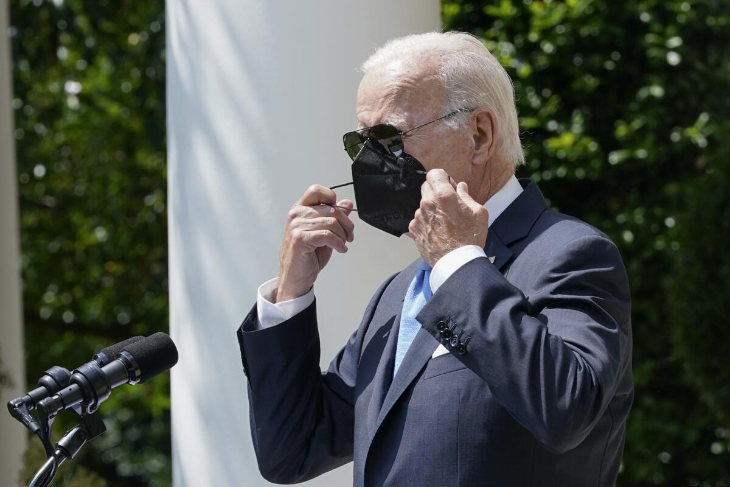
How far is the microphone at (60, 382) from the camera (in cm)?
811.9
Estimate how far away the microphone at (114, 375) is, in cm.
818.1
